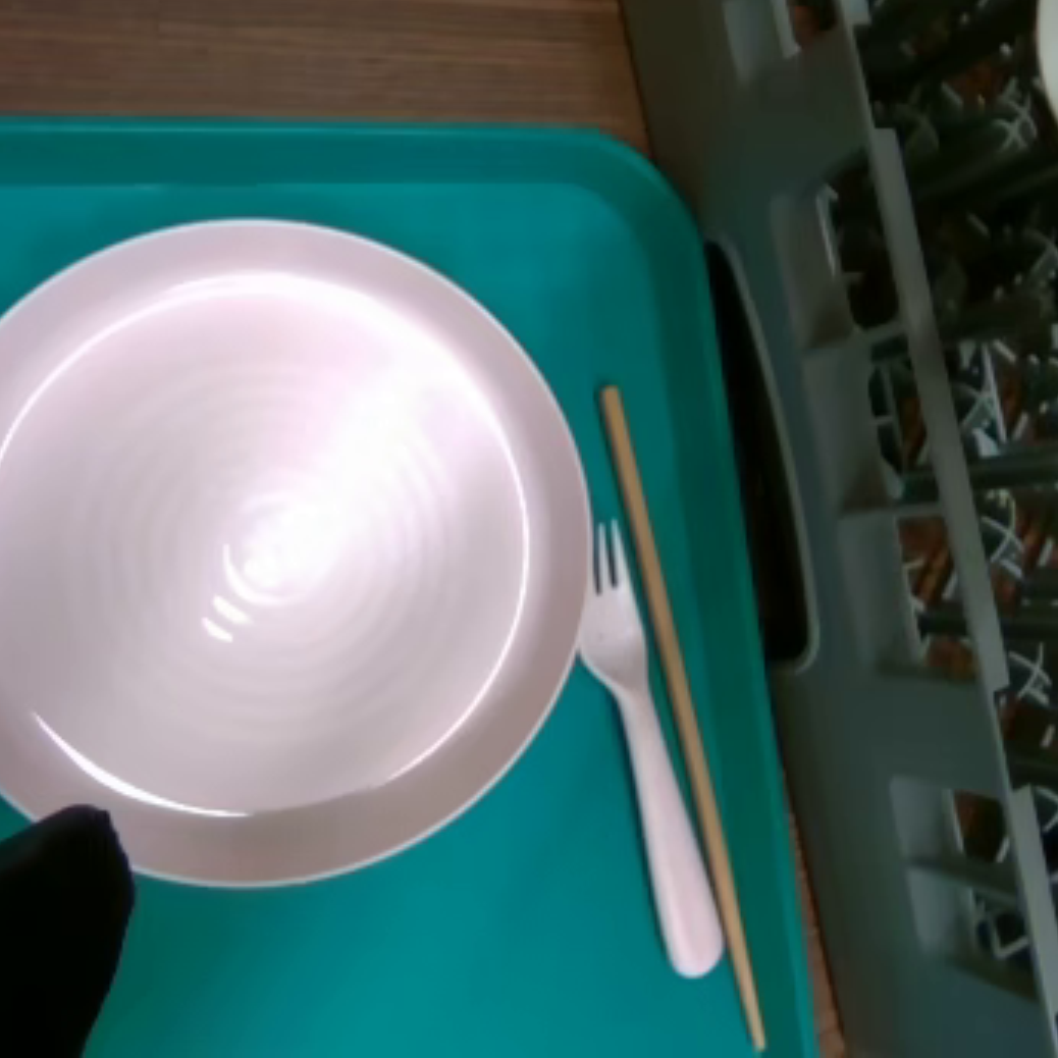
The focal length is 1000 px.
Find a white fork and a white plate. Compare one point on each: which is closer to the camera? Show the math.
White fork: pixel (610, 628), depth ≈ 33.0 cm
White plate: pixel (249, 527), depth ≈ 29.0 cm
Comparison: 29.0 < 33.0
Answer: white plate
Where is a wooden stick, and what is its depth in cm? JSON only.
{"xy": [610, 395], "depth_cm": 33.8}
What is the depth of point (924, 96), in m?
0.39
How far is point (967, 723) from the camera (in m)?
0.28
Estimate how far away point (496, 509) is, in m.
0.32
